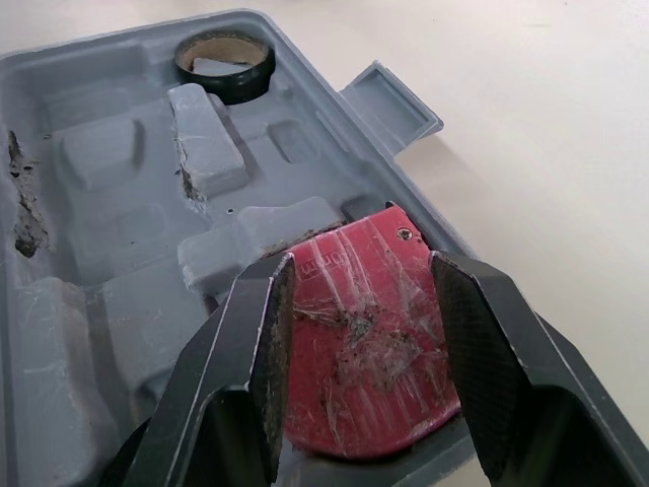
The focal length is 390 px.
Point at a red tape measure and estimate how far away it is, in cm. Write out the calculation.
Position in the image: (355, 334)
Opposite edges: (335, 229), (379, 456)
Size in the image = sqrt((379 - 335)^2 + (456 - 229)^2) = 231 px
Physical size: about 5.4 cm
Depth = focal length * physical size / size in the image = 390 * 5.4 / 231 = 9.1 cm
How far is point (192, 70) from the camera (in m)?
0.158
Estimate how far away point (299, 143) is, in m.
0.147
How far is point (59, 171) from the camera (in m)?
0.133
